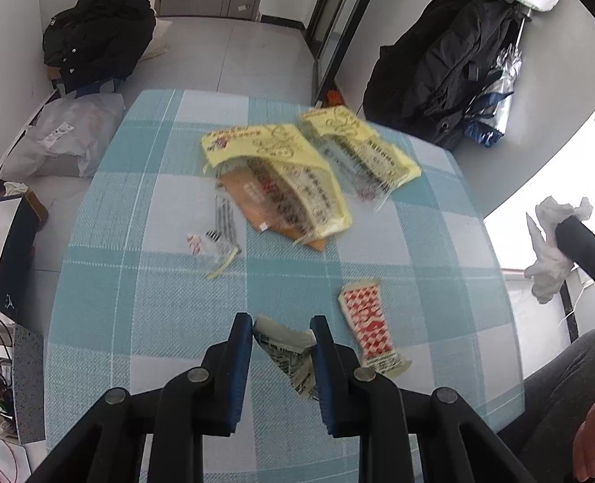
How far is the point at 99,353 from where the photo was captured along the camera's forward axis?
0.125 m

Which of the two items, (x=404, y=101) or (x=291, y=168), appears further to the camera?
(x=404, y=101)

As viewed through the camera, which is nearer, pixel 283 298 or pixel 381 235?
pixel 283 298

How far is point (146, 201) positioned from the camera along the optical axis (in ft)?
0.609

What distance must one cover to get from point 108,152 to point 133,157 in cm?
2.9

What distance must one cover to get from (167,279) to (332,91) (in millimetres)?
1160

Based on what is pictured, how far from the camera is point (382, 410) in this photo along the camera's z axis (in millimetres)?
60

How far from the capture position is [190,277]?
0.558 feet

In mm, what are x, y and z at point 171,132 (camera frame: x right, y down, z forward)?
(-117, -106, 227)

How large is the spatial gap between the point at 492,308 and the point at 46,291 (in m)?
0.844

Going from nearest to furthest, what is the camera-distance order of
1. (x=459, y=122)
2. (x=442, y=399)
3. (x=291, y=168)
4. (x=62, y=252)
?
1. (x=442, y=399)
2. (x=291, y=168)
3. (x=459, y=122)
4. (x=62, y=252)

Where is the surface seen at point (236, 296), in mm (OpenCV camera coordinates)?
(-40, 36, 174)

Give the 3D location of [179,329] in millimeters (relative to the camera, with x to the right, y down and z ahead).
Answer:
(-72, 53, 152)

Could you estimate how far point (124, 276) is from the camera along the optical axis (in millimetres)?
154

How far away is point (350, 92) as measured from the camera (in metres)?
1.013

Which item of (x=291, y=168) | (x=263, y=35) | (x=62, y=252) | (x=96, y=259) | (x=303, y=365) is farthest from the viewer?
(x=263, y=35)

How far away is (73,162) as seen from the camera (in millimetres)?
548

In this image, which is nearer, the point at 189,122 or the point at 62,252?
the point at 189,122

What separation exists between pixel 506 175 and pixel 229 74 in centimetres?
119.5

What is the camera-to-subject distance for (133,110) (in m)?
0.229

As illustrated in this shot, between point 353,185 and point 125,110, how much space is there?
99.2cm

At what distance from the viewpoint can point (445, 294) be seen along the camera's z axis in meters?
0.231

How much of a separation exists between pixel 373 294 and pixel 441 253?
0.109 m
